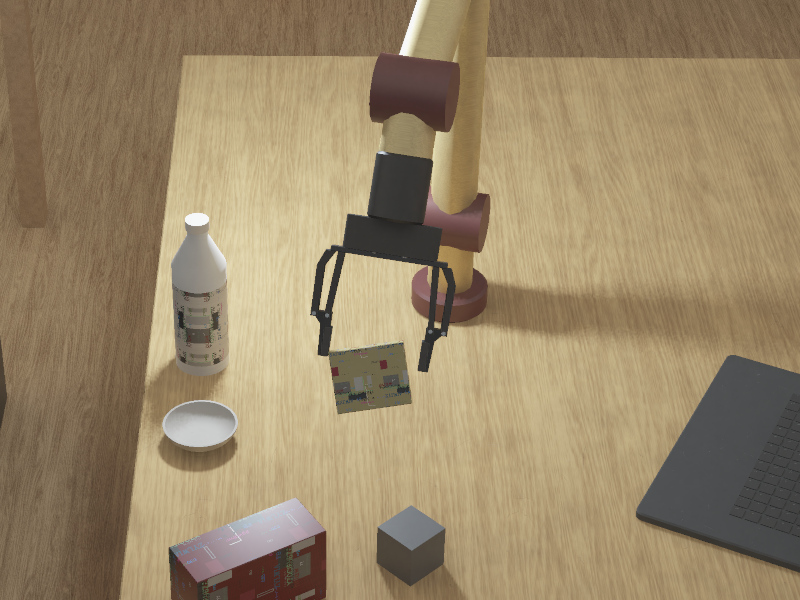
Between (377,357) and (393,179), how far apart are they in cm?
20.1

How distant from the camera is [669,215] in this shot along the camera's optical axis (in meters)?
2.856

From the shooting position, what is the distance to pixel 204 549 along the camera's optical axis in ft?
6.860

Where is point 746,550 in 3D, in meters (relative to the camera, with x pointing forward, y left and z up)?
(2.248, -0.401, -0.290)

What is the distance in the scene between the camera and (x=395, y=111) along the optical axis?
2137mm

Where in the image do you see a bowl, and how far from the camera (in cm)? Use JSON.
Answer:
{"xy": [200, 425], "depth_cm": 241.8}

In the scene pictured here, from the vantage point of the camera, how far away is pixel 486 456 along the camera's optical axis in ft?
7.840

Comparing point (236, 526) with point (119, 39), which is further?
point (119, 39)

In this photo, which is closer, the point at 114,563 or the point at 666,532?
the point at 666,532

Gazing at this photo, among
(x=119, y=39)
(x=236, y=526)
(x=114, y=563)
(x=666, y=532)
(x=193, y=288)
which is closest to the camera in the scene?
(x=236, y=526)

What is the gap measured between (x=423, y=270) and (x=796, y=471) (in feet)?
1.946

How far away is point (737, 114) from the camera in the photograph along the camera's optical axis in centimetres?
310.9

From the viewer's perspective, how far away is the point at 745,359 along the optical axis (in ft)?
8.359

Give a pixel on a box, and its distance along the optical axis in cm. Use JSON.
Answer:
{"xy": [370, 377], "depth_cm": 217.5}

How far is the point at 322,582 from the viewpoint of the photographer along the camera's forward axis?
2.161 meters

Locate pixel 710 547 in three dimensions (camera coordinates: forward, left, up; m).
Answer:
(2.264, -0.362, -0.288)

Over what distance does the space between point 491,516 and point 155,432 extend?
1.432 ft

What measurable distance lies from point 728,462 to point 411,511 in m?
0.419

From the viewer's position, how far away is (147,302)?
389.8 centimetres
